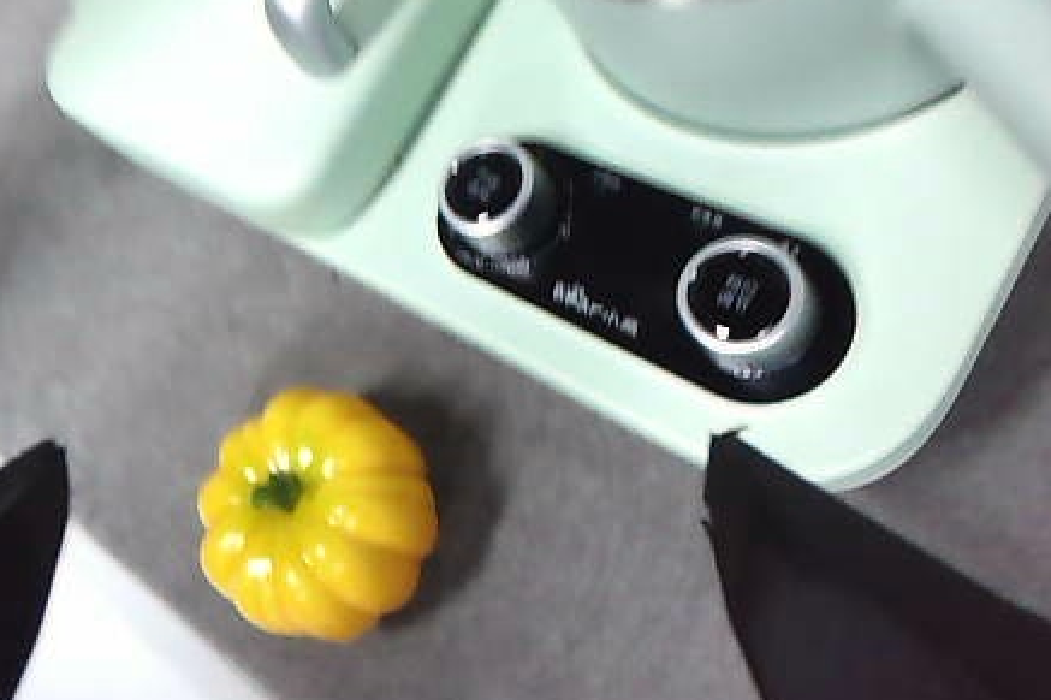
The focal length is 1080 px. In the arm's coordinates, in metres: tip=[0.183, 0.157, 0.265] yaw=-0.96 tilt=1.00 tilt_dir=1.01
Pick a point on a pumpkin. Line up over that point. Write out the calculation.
Pumpkin: at (318, 513)
Spot straight below the gripper: (829, 692)
Error right in the picture ≈ -0.136 m
Error up in the picture ≈ 0.053 m
Picture right, in the arm's axes = (cos(yaw), sin(yaw)) = (cos(-0.96), sin(-0.96)) = (0.574, -0.819)
Picture up, in the arm's axes = (-sin(yaw), cos(yaw)) = (0.819, 0.574)
Move = error right · picture right + error up · picture up = -0.136 · (0.574, -0.819) + 0.053 · (0.819, 0.574) = (-0.035, 0.142) m
Goal = tip + move = (0.183, 0.157) + (-0.035, 0.142) = (0.148, 0.299) m
Distance to move = √((-0.035)² + 0.142²) = 0.146 m
Lined up before moving (within 0.02 m)? 0.146 ≥ 0.02, so no
